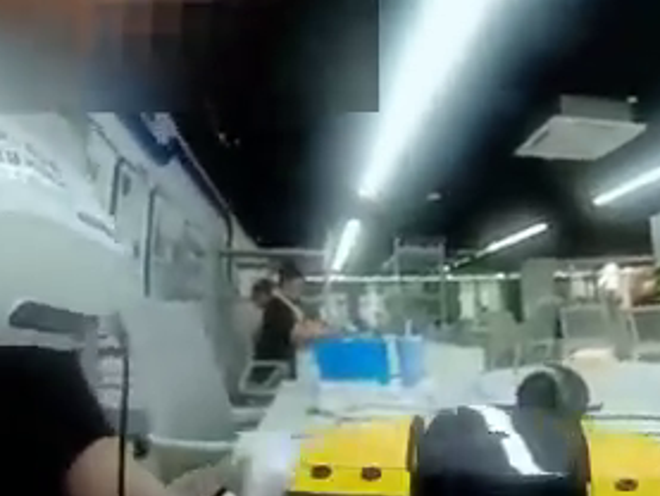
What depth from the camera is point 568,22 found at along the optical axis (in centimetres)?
259.3

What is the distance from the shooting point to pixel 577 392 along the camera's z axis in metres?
0.57

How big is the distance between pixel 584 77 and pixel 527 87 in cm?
44.3

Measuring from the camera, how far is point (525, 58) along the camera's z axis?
3047 mm

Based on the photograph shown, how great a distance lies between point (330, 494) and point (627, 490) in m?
0.05

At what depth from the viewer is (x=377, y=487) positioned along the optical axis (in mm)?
78

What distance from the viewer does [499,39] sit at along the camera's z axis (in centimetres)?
289.5

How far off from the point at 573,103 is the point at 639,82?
559 mm

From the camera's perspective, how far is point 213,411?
1533mm

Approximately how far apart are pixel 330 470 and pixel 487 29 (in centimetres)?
320.8

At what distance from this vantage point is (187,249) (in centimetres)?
441.3

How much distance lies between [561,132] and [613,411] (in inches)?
132.70

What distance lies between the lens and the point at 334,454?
90 mm

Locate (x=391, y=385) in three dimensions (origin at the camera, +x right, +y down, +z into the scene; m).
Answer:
(0.166, 0.409, 1.478)

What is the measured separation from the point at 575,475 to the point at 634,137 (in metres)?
4.34

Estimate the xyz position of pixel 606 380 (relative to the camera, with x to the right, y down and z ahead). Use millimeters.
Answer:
(699, 374, 1163)

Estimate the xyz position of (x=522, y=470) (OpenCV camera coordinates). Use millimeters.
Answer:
(33, 43, 85)

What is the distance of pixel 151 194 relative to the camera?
3.62 metres
